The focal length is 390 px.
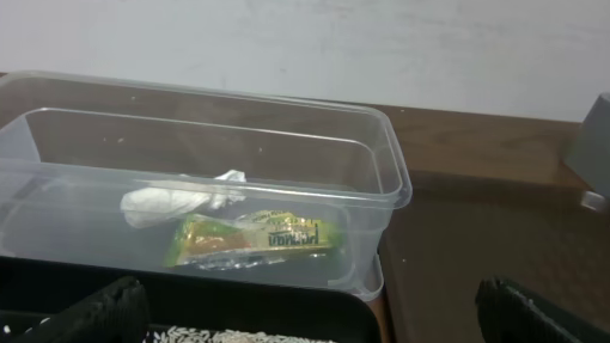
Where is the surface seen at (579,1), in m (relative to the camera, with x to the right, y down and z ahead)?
(0.401, -0.248, 0.547)

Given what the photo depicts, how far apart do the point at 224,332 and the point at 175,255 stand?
0.066 meters

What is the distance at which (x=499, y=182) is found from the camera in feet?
1.463

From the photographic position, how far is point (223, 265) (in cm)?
28.5

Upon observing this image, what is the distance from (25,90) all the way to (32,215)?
0.411 feet

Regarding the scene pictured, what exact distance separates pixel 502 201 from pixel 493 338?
38.5 centimetres

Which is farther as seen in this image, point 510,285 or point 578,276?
point 578,276

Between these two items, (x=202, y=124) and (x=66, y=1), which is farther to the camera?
(x=66, y=1)

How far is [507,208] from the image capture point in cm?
41.7

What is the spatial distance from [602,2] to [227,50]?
552mm

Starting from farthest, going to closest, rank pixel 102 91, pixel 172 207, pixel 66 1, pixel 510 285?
pixel 66 1 → pixel 102 91 → pixel 172 207 → pixel 510 285

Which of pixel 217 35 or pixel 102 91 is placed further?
pixel 217 35

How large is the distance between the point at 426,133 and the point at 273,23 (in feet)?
0.877

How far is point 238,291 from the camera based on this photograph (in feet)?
0.821

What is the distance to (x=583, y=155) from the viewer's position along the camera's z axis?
49.6 cm

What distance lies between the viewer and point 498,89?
614mm

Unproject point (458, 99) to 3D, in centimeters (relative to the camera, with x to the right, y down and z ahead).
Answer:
(24.9, -11.6, 62.0)

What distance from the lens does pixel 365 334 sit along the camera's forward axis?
251 millimetres

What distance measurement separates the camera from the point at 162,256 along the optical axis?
0.930ft

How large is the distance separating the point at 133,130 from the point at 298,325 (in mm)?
228

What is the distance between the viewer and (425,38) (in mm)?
564

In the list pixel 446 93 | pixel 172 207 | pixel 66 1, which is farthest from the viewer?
pixel 446 93

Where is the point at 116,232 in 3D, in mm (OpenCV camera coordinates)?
(-130, 42, 270)
